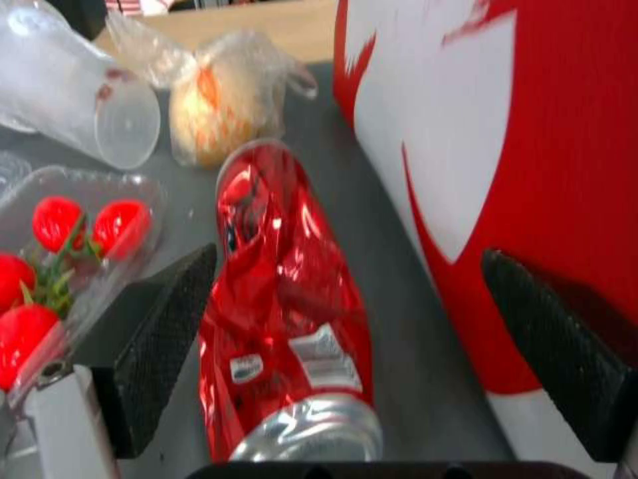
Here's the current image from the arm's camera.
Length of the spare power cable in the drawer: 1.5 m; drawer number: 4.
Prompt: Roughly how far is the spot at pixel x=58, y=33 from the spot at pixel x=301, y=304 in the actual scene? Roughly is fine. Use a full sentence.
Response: Taking depth into account, the spot at pixel x=58, y=33 and the spot at pixel x=301, y=304 are 28 cm apart.

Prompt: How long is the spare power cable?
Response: 1.5 m

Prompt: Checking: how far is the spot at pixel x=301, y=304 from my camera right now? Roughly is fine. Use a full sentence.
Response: The spot at pixel x=301, y=304 sits 14 cm from the camera.

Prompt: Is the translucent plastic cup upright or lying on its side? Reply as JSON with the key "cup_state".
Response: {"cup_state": "lying on its side"}

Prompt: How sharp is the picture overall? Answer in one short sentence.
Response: The picture is rather soft and slightly blurry overall.

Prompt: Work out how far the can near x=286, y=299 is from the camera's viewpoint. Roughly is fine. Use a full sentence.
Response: The distance from the camera to the can near x=286, y=299 is 14 cm.

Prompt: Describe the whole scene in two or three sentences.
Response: A gripper with two dark, textured fingers reaches over a grey surface where a crumpled red can lies on its side. To the left are a clear plastic container of red tomatoes, a translucent plastic cup and something yellowish and orange in clear wrapping. A large red and white object fills the right side.

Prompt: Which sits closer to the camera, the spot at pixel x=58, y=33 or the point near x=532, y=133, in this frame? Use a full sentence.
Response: Looking at the spot at pixel x=58, y=33 and the point near x=532, y=133, what sits nearer the lens is the point near x=532, y=133.

